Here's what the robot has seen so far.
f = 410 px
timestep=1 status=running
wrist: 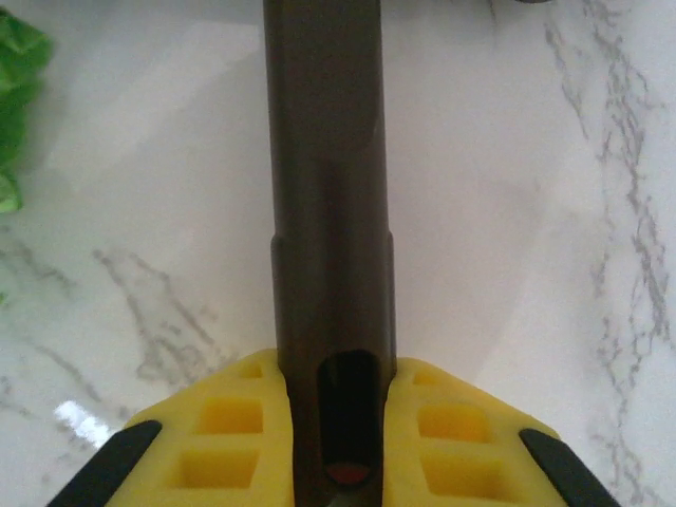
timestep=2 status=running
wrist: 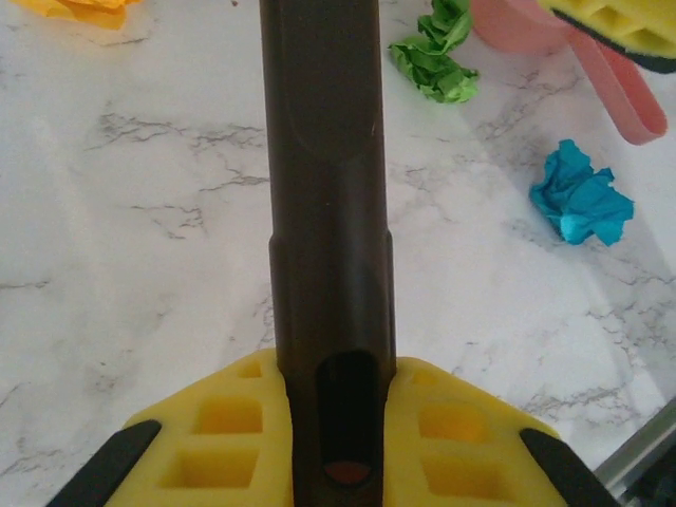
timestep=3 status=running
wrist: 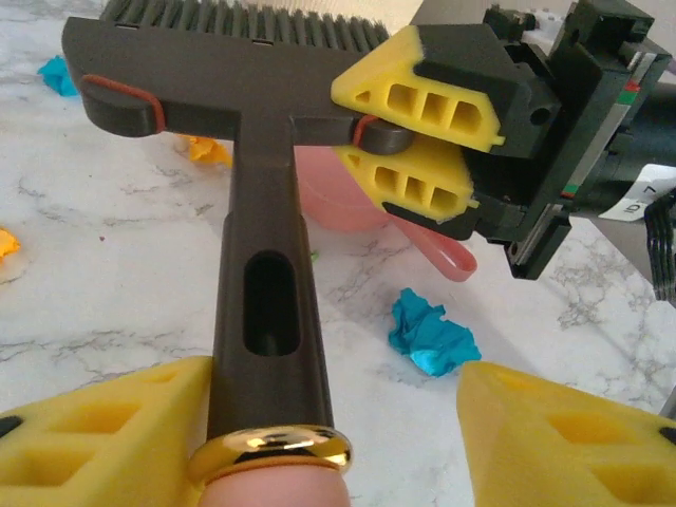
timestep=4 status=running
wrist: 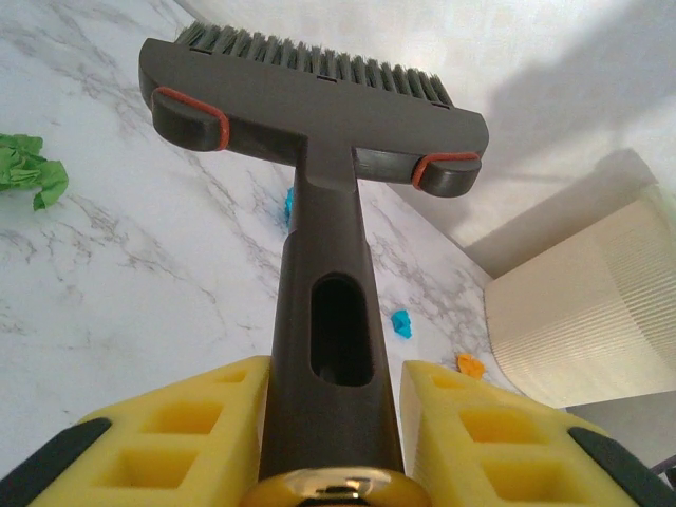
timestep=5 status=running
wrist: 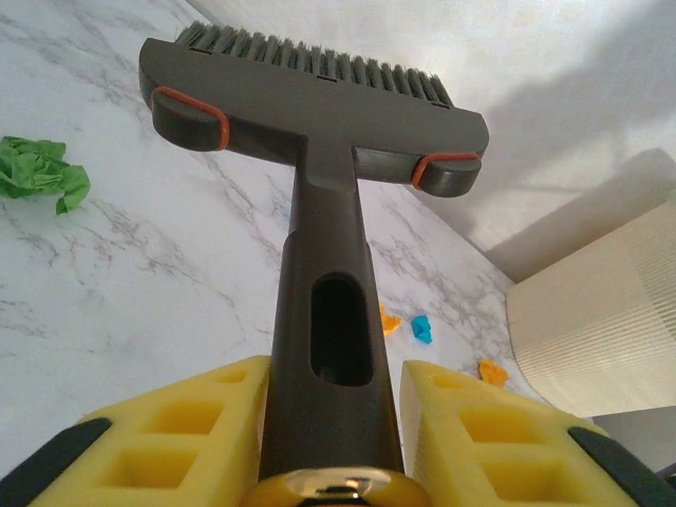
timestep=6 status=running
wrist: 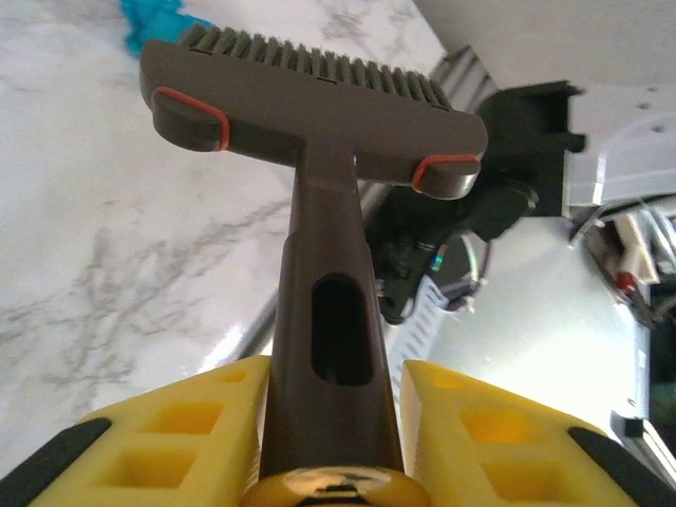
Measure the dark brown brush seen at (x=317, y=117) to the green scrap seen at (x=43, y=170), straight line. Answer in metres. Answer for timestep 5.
0.208

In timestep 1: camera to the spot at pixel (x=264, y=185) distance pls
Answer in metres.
0.089

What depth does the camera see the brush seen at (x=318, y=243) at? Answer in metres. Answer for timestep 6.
0.101

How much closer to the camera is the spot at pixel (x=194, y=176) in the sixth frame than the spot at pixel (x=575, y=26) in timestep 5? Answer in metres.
0.225

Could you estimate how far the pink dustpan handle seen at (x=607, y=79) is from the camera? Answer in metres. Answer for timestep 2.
0.237

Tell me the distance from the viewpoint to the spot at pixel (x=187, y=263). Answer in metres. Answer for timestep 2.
0.173

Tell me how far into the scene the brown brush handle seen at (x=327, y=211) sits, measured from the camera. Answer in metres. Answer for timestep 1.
0.072

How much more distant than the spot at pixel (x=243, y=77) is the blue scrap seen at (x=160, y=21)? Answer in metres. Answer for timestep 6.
0.077

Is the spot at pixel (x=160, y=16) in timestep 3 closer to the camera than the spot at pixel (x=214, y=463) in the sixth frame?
Nope

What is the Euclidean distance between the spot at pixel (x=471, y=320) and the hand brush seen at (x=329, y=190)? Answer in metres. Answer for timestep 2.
0.177

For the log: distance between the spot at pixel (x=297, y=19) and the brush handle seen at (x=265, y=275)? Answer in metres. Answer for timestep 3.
0.161

